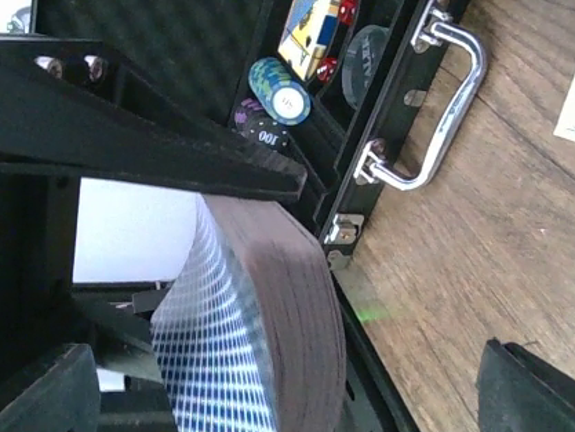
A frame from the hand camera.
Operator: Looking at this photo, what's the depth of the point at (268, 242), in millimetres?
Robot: 95 millimetres
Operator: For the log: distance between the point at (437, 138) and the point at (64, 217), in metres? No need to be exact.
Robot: 0.22 metres
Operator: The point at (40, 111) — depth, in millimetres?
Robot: 106 millimetres
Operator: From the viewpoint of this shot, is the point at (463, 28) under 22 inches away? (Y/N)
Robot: Y
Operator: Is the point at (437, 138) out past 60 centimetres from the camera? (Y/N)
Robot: N
